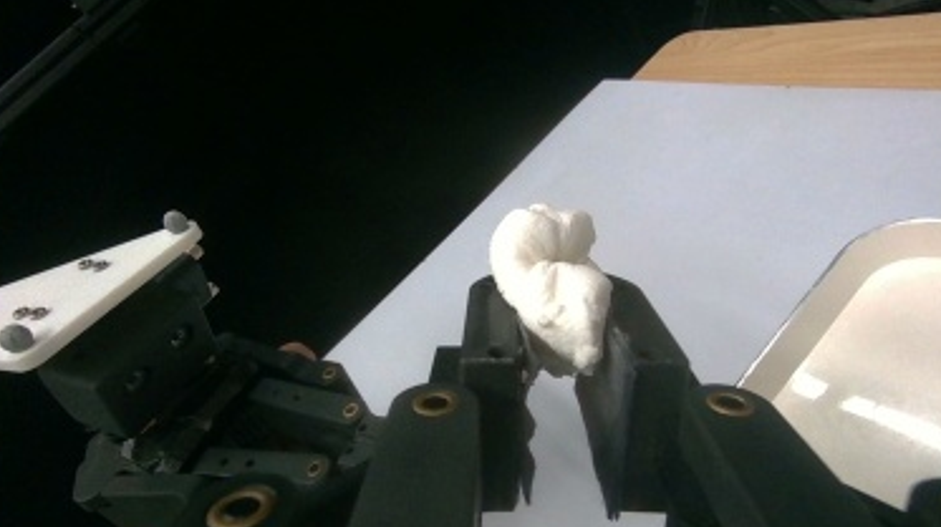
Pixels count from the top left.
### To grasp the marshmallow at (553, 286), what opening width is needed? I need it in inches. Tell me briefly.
Roughly 0.6 inches.

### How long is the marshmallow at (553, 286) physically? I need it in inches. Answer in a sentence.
It comes to about 1.2 inches.

